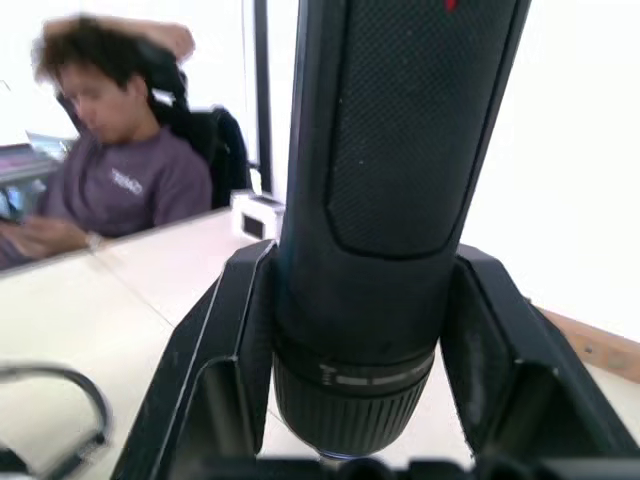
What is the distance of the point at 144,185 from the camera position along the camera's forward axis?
939mm

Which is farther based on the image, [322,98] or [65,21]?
[65,21]

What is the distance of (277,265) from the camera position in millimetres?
84

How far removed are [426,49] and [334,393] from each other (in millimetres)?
65

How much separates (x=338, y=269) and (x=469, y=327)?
0.089 feet

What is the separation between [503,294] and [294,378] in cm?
4.6

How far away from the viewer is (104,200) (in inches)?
36.86

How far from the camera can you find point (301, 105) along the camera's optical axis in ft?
0.212

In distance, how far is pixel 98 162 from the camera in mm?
960

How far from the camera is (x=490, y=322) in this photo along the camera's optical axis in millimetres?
65

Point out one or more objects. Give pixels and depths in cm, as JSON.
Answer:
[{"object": "person", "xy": [110, 170], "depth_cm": 94.7}, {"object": "electric screwdriver", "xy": [391, 200], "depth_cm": 6.5}]

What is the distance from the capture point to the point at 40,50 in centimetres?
86.7

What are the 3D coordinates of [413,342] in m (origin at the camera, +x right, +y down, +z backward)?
(0.018, 0.021, -0.078)

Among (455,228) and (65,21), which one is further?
(65,21)

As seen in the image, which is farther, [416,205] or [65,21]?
[65,21]

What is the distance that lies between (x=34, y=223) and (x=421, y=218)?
97.7 centimetres

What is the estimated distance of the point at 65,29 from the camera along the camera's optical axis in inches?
33.65

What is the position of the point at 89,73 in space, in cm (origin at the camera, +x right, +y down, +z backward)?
(-53.7, -37.5, -88.7)
